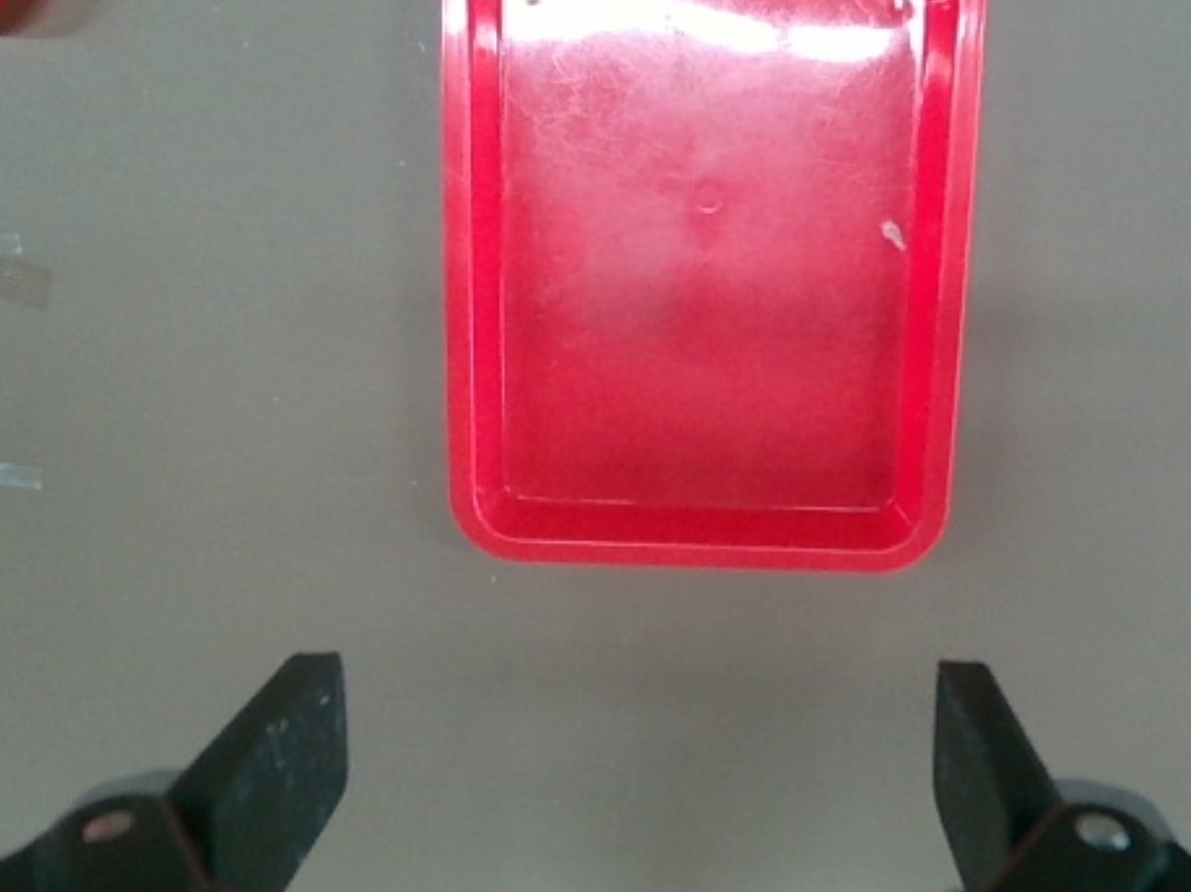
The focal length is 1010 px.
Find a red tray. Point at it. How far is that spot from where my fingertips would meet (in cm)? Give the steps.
Where the fingertips would meet: pixel (650, 682), depth ≈ 16.4 cm
Red tray: pixel (471, 209), depth ≈ 50.6 cm
Forward = object depth - fingertip depth = 50.6 - 16.4 = 34.2 cm
Right of the fingertips ≈ -11.2 cm
Down from the fingertips ≈ -11.4 cm
Total distance = sqrt(forward^2 + right^2 + down^2) = sqrt(34.2^2 + (-11.2)^2 + (-11.4)^2) = 37.7 cm
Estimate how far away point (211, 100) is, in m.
0.526
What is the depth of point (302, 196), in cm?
53.5
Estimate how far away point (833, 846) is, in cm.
60.2
